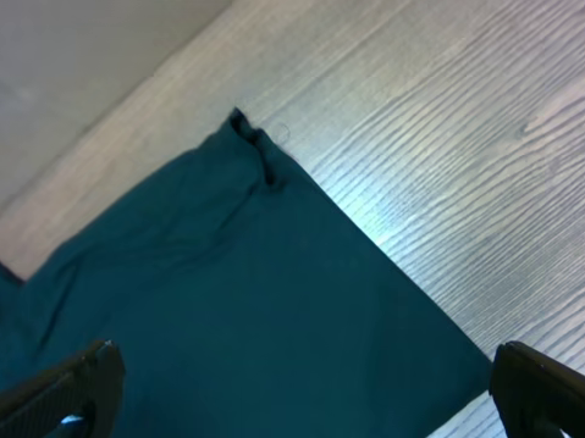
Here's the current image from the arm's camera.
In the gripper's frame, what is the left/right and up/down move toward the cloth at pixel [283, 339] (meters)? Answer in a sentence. To center the cloth at pixel [283, 339] on the tool axis, the gripper moves 0.028 m left and 0.249 m down.
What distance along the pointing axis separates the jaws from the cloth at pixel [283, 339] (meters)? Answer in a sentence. Depth-wise, along the approach, the cloth at pixel [283, 339] lies in front of the fingers by 0.287 m.
